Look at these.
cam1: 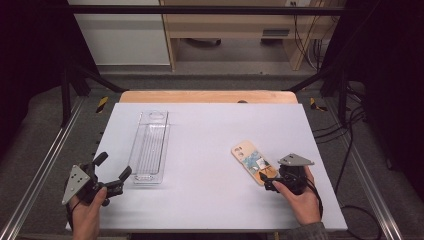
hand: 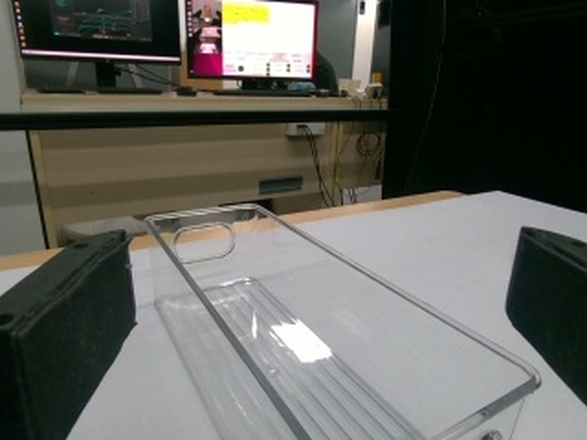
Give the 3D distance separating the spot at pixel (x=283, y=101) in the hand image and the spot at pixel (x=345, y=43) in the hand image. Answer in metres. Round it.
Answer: Just about 3.5 m.
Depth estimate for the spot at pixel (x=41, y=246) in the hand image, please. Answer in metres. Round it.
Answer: 1.3 m or so.
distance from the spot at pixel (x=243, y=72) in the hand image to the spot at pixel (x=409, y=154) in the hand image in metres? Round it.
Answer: Looks like 0.8 m.
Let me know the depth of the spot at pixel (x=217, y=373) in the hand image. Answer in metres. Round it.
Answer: It's roughly 0.2 m from the lens.
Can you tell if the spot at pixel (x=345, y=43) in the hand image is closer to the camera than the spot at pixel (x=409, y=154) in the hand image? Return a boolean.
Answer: False
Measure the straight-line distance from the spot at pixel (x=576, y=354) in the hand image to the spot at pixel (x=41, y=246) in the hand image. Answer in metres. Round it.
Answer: Just about 1.5 m.
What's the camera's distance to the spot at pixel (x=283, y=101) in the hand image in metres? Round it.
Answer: It's roughly 1.6 m from the lens.
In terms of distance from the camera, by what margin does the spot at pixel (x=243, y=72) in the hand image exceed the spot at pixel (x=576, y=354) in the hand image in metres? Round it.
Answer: My estimate is 1.7 m.
